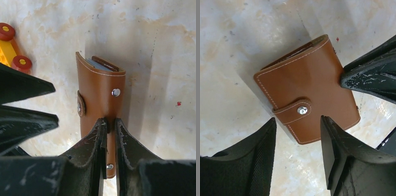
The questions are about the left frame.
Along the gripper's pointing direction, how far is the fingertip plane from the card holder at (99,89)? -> about 1.6 centimetres
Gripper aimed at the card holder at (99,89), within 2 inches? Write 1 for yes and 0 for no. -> 1
